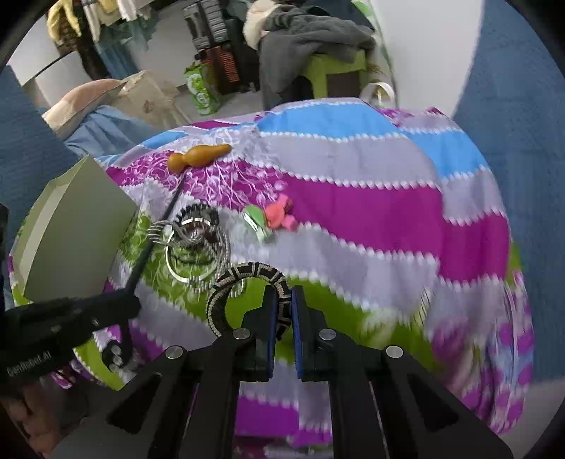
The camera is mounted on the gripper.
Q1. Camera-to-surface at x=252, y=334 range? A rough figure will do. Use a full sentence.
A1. The surface at x=252, y=334 is at a depth of 8 cm.

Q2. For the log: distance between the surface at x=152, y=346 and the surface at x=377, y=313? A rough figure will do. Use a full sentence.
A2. In the real scene, the surface at x=152, y=346 and the surface at x=377, y=313 are separated by 19 cm, point to point.

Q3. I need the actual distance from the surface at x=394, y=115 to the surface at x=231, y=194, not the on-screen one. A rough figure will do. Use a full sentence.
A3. The actual distance between the surface at x=394, y=115 and the surface at x=231, y=194 is close to 31 cm.

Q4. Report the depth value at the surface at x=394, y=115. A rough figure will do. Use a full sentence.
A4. From the lens, the surface at x=394, y=115 is about 30 cm away.

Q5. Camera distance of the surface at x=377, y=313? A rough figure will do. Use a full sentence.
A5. The distance from the camera to the surface at x=377, y=313 is 15 cm.

